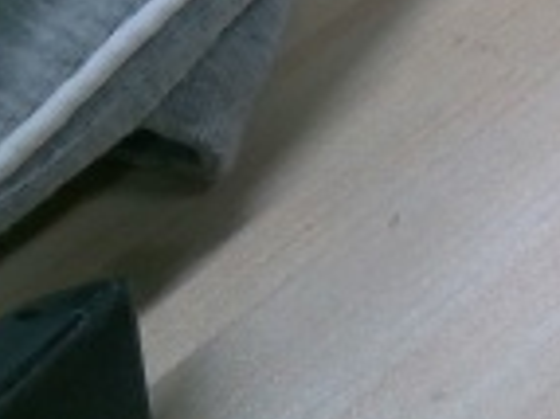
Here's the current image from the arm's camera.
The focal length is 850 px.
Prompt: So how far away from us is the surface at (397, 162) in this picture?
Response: About 4.7 in

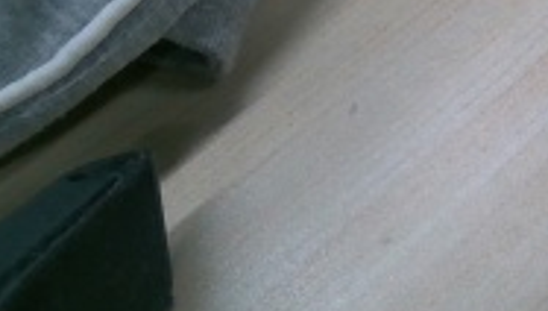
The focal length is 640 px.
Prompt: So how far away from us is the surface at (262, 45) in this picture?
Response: About 4.8 in

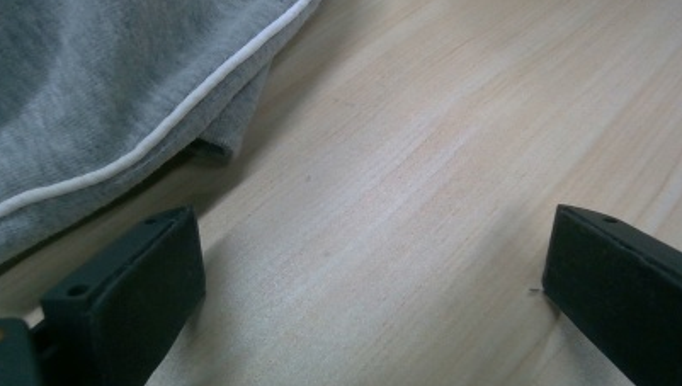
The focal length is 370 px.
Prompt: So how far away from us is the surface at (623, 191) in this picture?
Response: About 4.6 in

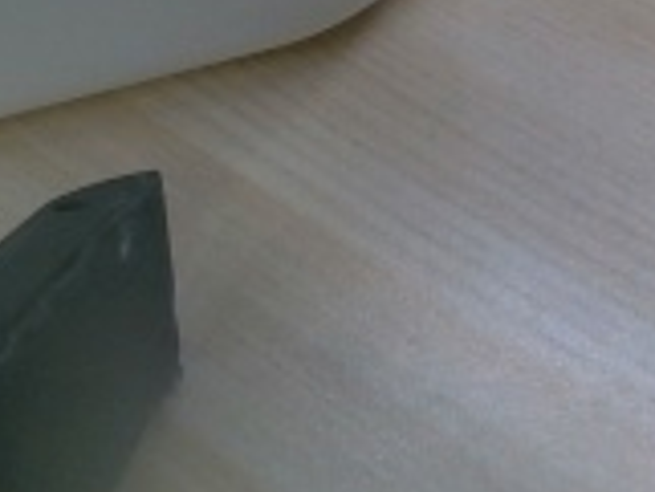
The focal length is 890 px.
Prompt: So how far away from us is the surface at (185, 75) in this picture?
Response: About 4.9 in

